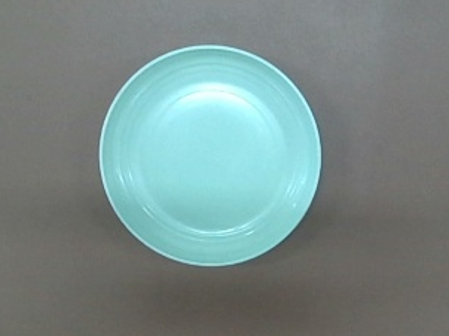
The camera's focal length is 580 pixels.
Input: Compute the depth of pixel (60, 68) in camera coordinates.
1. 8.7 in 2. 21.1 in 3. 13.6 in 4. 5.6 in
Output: 2
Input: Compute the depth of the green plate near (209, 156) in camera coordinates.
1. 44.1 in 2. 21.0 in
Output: 2
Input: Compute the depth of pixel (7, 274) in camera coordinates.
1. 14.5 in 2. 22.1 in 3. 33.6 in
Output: 2
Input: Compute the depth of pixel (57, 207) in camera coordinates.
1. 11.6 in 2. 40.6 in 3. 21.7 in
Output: 3
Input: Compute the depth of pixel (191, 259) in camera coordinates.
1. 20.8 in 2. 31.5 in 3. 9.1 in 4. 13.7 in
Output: 1
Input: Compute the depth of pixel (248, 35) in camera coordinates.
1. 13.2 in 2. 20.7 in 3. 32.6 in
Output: 2
